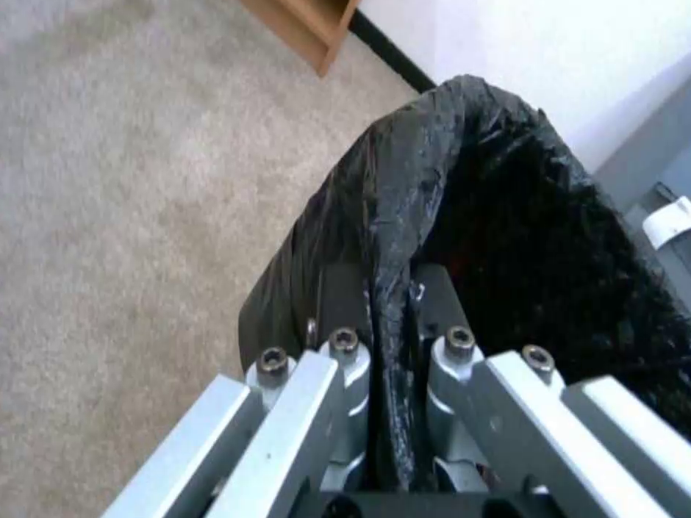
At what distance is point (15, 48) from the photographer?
42.1cm

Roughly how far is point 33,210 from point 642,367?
509mm

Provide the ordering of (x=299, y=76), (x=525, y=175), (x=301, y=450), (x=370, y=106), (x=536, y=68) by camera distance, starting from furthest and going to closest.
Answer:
(x=536, y=68)
(x=370, y=106)
(x=299, y=76)
(x=525, y=175)
(x=301, y=450)

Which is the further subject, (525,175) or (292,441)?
(525,175)

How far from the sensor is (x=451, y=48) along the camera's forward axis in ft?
3.345

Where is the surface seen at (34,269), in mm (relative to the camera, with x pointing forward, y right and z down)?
(327, -283, 7)

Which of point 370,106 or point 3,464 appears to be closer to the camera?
point 3,464

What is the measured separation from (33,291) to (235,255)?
197mm

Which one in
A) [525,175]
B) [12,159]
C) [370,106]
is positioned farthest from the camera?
[370,106]

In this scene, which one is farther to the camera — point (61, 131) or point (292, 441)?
point (61, 131)

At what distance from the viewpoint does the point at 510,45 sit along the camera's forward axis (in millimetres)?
991

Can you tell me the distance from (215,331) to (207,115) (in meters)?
0.278

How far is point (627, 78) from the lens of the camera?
3.206 feet

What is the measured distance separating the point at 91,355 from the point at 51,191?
0.147 m

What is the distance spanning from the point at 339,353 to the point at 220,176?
45.8 centimetres

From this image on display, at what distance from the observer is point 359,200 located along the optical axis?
0.127 metres

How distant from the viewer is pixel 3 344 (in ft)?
0.954

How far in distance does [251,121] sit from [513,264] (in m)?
0.475

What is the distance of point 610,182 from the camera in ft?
3.427

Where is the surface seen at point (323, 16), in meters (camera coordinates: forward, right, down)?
(0.797, -0.047, -0.404)

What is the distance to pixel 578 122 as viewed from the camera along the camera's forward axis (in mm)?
1053

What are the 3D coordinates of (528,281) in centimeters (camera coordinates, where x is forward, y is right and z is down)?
(24.8, 12.6, 1.2)

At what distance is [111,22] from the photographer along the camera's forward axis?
0.527 m
